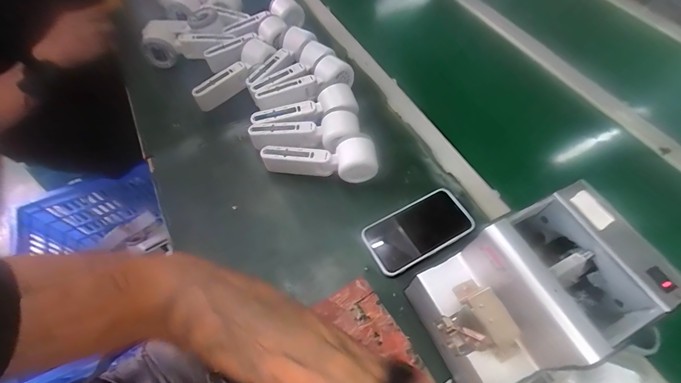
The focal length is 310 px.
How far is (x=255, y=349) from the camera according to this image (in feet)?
0.757

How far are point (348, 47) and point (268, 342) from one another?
1.824 ft

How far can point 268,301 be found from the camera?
0.255m

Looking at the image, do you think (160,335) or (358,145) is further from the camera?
(358,145)

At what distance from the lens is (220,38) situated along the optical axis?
562 millimetres

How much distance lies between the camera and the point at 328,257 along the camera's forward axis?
0.417 meters

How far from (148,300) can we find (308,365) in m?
0.127

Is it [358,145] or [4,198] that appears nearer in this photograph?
[358,145]

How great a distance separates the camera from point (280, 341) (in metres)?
0.233

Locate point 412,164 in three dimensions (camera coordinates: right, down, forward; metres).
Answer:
(0.112, -0.042, 0.487)

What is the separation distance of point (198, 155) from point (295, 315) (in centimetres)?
37.7

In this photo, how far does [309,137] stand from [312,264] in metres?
0.194

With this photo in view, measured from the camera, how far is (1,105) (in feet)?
1.849

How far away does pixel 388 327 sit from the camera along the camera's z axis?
13.35 inches

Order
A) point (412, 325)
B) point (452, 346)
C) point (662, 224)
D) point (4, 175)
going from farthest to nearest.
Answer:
point (4, 175), point (662, 224), point (412, 325), point (452, 346)

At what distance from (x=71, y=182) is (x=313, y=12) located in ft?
2.422

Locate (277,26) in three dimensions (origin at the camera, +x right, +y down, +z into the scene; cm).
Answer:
(-11.8, -30.7, 58.5)

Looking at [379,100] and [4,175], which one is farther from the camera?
[4,175]

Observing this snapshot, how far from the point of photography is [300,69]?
541mm

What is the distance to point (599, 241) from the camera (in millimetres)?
282

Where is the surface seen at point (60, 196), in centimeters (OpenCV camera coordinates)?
(-71.8, 1.4, 80.6)

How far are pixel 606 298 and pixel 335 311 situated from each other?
0.262 meters

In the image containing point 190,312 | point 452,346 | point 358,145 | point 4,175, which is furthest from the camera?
point 4,175
